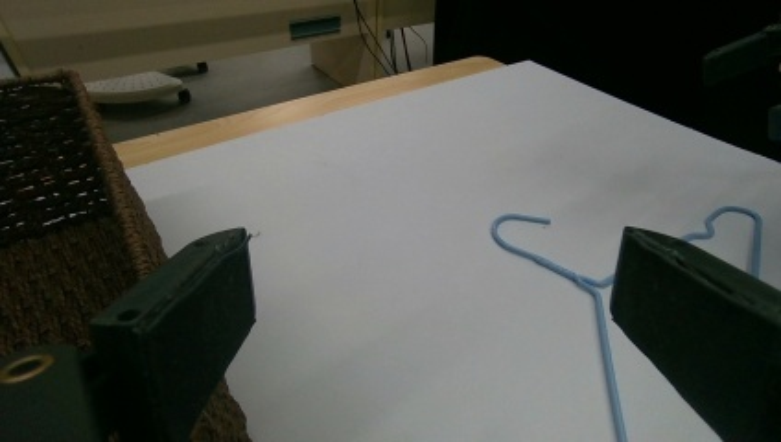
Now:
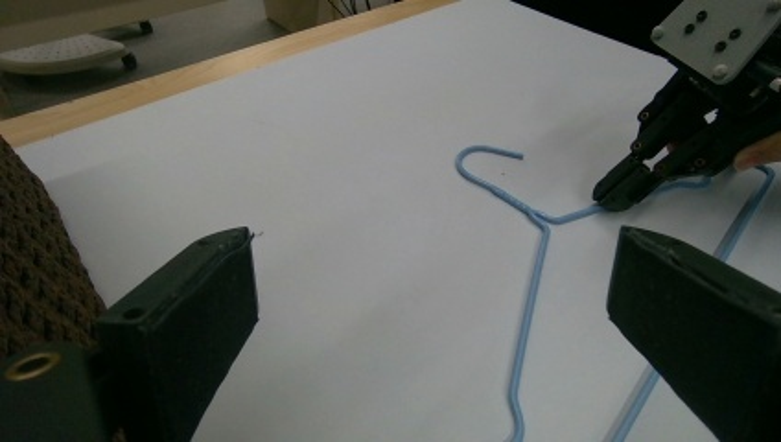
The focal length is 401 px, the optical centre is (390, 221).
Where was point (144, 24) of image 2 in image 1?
[201, 64]
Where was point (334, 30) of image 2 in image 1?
[387, 86]
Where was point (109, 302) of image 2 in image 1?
hidden
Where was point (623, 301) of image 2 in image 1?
on the gripper
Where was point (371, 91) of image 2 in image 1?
[422, 143]
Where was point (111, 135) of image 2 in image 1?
[196, 166]
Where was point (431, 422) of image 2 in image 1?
out of view
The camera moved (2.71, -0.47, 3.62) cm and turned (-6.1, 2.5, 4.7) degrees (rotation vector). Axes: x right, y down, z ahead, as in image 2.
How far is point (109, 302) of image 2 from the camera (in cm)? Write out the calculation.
In image 1: hidden, so can't triangulate
Estimated depth ~ 23.9 cm
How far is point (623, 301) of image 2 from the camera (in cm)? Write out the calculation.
In image 1: it moves with the camera, so can't triangulate
Estimated depth ~ 8.9 cm
